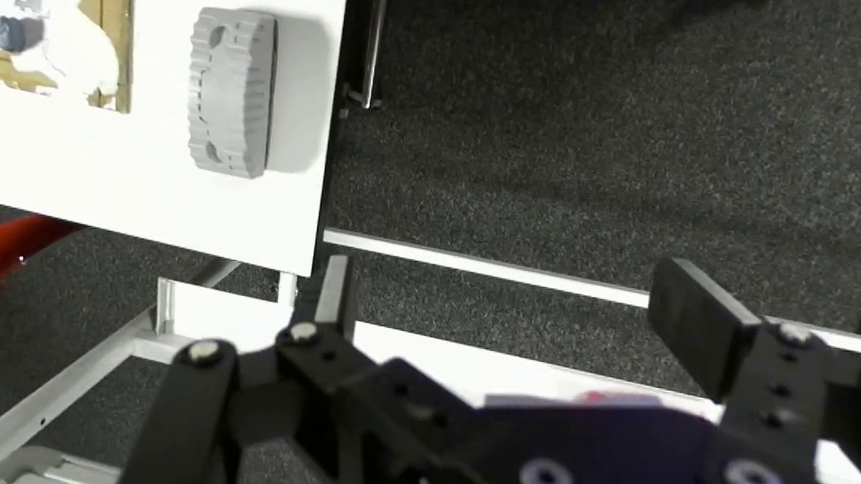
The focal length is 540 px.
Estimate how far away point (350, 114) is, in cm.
123.3
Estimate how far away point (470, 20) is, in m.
1.14
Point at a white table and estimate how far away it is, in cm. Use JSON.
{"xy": [136, 164], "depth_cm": 52.7}
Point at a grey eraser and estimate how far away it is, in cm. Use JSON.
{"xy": [229, 93], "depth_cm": 43.1}
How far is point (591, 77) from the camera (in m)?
1.13
